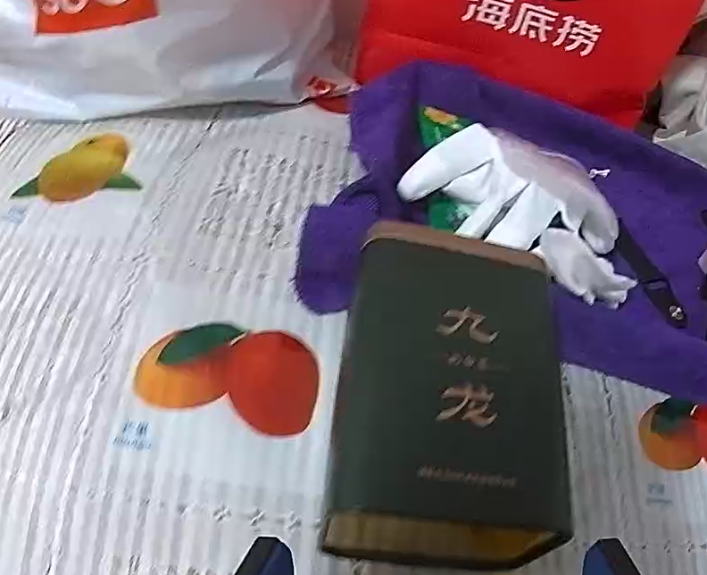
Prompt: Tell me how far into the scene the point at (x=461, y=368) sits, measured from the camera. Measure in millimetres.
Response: The point at (x=461, y=368) sits 177 millimetres from the camera.

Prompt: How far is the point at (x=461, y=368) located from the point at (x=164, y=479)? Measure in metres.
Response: The vector from the point at (x=461, y=368) to the point at (x=164, y=479) has a length of 0.124 metres.

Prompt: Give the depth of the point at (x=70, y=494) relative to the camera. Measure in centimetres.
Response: Relative to the camera, the point at (x=70, y=494) sits at a depth of 18.9 centimetres.

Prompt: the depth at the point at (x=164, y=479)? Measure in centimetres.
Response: In camera coordinates, the point at (x=164, y=479) has a depth of 20.0 centimetres.

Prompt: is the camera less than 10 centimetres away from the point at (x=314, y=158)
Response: No.

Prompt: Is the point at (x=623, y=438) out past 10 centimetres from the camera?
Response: Yes.

